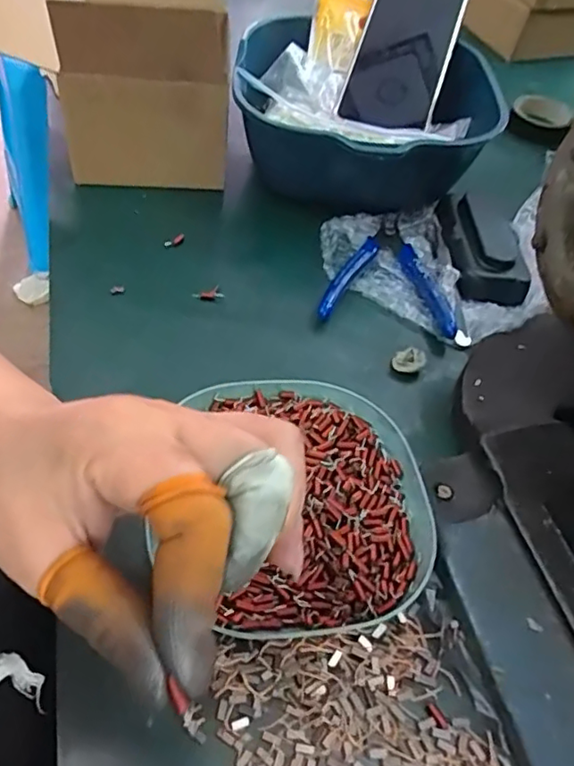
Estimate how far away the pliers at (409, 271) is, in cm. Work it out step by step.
Opposite edges: (315, 315), (457, 315)
Physical size across the line of sight ≈ 10.1 cm
Size in the image = 457 − 315 = 142 px
Focal length ≈ 590 px
Depth = focal length × physical size / size in the image = 590 × 10.1 / 142 = 42.0 cm
